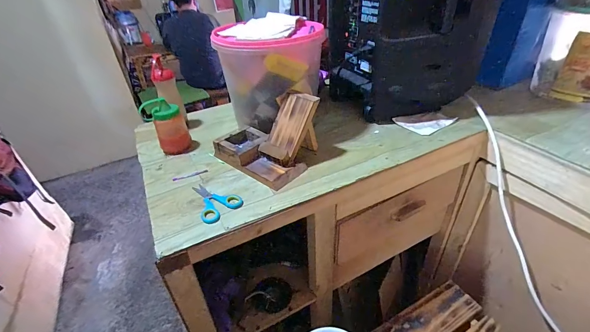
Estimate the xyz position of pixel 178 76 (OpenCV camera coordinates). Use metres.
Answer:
(-1.030, -0.793, 2.649)

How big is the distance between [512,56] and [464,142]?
1.187 ft

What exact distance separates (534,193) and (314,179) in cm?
51.7

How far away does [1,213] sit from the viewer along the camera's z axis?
122.1cm

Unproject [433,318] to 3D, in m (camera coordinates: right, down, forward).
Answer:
(0.356, 0.392, 0.766)

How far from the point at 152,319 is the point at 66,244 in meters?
0.91

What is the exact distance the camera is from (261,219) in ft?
1.74

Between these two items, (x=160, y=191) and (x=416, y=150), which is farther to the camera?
(x=416, y=150)

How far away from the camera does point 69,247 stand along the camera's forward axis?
1.90 metres

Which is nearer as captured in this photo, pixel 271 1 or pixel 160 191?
pixel 160 191

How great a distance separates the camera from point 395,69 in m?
0.72

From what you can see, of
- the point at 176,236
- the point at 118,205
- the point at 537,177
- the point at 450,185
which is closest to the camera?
the point at 176,236

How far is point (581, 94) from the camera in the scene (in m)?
0.79

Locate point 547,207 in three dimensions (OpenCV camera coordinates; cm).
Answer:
(57.0, 9.5, 67.5)

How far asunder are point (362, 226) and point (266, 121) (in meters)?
0.33

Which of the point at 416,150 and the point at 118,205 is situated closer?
the point at 416,150

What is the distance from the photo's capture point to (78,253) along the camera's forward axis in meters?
1.80

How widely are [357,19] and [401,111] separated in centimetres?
25.9

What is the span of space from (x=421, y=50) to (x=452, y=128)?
0.21 meters

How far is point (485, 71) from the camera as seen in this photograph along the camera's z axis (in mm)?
861

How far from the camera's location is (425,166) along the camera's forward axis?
27.26 inches

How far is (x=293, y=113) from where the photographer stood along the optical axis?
0.64 meters

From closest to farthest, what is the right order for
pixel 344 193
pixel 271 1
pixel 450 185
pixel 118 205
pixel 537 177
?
pixel 344 193, pixel 537 177, pixel 450 185, pixel 271 1, pixel 118 205
